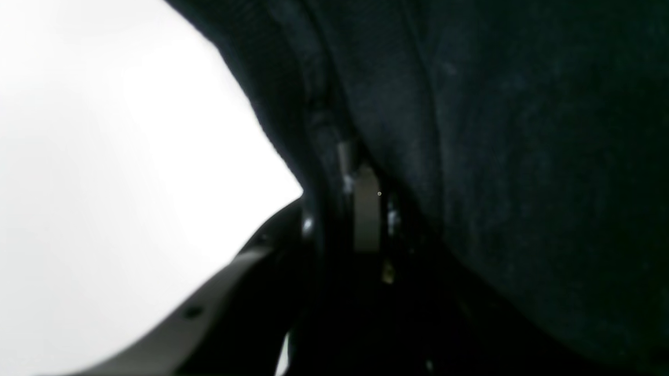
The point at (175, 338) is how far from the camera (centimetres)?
Around 5.3 cm.
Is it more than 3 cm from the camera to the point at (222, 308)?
Yes
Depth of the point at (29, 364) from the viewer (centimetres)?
Maybe 24.2 cm.
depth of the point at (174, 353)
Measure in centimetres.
4.9 cm, roughly.
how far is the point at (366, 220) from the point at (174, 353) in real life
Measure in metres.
0.055 m
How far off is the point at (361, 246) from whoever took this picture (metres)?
About 0.089 m.
